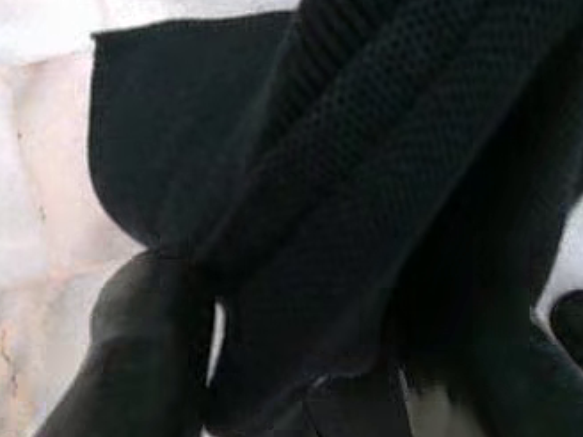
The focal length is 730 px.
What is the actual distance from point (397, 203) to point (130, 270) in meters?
0.032

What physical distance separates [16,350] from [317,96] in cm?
71.8

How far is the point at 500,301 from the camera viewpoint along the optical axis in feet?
0.238

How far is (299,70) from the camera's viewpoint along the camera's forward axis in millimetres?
67

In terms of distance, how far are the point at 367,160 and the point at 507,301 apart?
2.1 centimetres

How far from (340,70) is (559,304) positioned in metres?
0.722

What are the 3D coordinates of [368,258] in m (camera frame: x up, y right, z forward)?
(-0.004, 0.007, 0.070)

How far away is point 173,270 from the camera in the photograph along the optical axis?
79 millimetres

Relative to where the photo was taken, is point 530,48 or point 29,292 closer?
point 530,48

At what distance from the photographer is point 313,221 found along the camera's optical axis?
0.230ft

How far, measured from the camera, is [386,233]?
0.069 m

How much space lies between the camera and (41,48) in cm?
81.0

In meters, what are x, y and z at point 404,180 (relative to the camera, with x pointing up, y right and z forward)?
(0.003, 0.010, 0.066)

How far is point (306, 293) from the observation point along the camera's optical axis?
0.243 feet

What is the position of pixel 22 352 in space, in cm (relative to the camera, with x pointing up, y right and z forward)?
(-13.6, -27.3, 71.0)

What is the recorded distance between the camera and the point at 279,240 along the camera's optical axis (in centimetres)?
7.3

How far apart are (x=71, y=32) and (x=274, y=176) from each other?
32.10 inches

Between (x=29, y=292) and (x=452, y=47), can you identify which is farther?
(x=29, y=292)

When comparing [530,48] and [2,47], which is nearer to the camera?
[530,48]

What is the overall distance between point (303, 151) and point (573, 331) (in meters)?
0.709

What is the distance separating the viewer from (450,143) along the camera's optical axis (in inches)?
2.54
